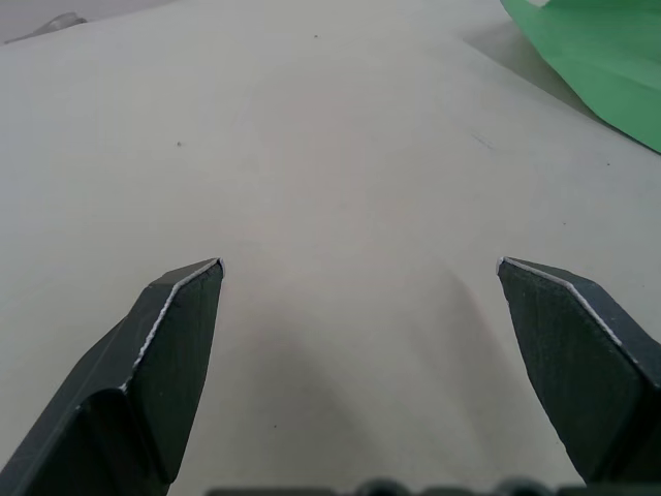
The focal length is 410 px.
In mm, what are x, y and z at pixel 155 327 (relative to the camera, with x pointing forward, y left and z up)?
(65, 28, -13)

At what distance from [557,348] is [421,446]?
0.042m

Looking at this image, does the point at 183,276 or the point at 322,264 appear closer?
the point at 183,276

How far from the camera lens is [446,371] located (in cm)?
10.8

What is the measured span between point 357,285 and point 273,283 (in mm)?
26

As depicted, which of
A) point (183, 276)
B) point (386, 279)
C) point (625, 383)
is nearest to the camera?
point (625, 383)

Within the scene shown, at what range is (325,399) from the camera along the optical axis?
0.339ft

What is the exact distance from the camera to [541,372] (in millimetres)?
80

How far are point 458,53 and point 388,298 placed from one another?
0.163 metres

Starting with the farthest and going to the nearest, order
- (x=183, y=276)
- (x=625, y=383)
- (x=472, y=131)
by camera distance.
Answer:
(x=472, y=131)
(x=183, y=276)
(x=625, y=383)

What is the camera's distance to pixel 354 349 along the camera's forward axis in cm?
11.2

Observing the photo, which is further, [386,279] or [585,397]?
[386,279]

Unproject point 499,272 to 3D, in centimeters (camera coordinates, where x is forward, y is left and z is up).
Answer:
(10.1, -4.2, -0.6)

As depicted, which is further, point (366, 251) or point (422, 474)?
point (366, 251)

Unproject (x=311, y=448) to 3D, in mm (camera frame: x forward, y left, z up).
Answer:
(96, 5, -48)

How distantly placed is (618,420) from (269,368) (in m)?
0.076

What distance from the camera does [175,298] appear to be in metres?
0.072

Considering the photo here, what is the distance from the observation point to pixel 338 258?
0.130 metres

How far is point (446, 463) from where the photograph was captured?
0.310 feet

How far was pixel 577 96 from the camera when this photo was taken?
19.7cm

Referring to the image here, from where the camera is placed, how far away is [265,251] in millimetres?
131

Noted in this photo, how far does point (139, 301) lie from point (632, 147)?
0.201 metres
